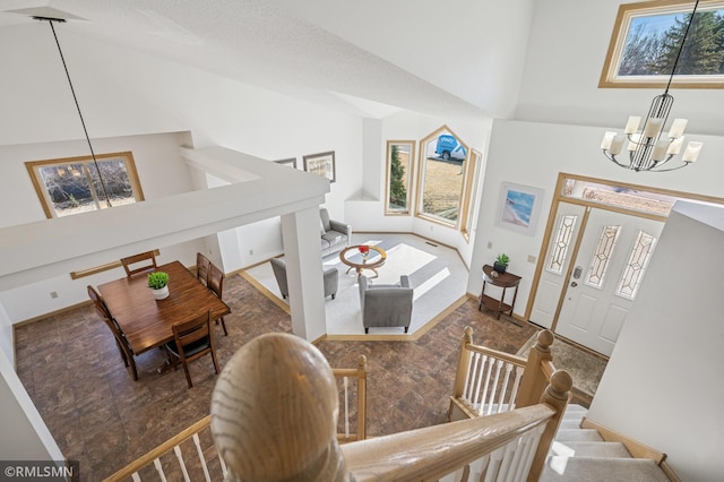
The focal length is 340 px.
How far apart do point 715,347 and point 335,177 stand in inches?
270

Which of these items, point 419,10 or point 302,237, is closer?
point 419,10

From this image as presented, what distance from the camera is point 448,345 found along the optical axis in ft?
15.6

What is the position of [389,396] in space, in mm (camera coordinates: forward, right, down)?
(3910, 318, 1785)

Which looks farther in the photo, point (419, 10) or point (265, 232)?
point (265, 232)

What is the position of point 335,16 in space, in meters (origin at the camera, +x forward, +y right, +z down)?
(2.22, -0.17, -1.47)

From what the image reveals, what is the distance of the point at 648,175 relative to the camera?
3818 millimetres

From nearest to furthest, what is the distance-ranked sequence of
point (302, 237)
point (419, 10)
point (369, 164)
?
point (419, 10) < point (302, 237) < point (369, 164)

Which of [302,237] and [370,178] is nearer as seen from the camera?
[302,237]

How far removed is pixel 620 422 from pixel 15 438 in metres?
4.78

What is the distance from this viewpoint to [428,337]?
16.1ft

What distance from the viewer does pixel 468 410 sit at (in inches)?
133

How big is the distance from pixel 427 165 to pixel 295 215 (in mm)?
5211

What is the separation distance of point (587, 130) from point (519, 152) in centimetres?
83

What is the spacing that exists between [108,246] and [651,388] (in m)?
4.36

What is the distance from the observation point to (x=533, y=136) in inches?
180

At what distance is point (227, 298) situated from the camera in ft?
19.2

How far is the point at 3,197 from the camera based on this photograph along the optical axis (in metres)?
4.67

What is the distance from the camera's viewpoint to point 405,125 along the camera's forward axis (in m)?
7.78

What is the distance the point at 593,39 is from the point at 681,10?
0.76m

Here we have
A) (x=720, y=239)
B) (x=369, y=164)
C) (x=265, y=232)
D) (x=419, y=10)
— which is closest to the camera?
(x=720, y=239)

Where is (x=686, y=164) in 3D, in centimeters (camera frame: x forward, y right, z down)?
(355, 338, -80)

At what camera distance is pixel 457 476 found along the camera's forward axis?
109 cm
